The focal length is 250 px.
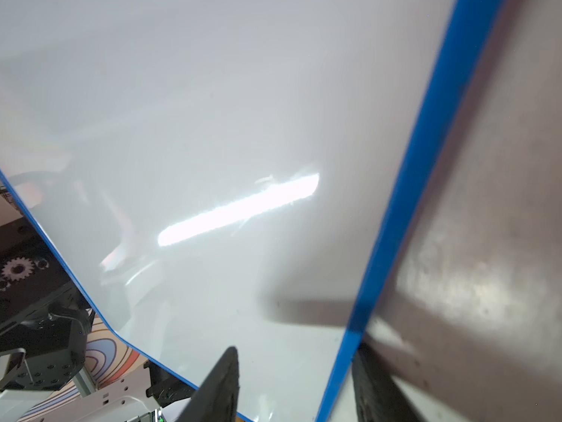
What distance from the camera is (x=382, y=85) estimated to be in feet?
0.143

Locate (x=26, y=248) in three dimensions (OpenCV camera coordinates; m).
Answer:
(-0.225, 0.032, 0.241)

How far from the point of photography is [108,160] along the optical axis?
0.098 metres

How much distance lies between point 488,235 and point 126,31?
0.093 metres

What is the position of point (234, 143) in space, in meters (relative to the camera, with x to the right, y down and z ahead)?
(-0.012, -0.016, 0.066)

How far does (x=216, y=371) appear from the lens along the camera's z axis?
0.255ft

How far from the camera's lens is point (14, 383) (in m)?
0.284

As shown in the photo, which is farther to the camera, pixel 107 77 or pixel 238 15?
pixel 107 77

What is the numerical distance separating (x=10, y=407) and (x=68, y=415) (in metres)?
0.115

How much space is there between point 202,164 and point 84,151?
2.26 inches

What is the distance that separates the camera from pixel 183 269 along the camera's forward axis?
0.115m

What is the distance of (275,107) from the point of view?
0.056m

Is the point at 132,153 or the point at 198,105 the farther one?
the point at 132,153

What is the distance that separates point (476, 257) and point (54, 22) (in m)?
0.122

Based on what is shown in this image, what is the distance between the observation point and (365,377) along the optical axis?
0.076 m

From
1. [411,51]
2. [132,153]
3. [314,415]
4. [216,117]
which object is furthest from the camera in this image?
[314,415]

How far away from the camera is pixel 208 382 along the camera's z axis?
0.074 metres

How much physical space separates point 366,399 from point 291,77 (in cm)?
8.6

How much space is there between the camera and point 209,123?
68 mm

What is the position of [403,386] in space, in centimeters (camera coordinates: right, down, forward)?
(3.9, 5.1, 7.6)

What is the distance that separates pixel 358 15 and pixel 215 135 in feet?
0.137

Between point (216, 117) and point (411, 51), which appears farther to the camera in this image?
point (216, 117)

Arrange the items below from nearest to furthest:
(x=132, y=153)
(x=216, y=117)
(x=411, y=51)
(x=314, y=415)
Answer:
(x=411, y=51) → (x=216, y=117) → (x=132, y=153) → (x=314, y=415)
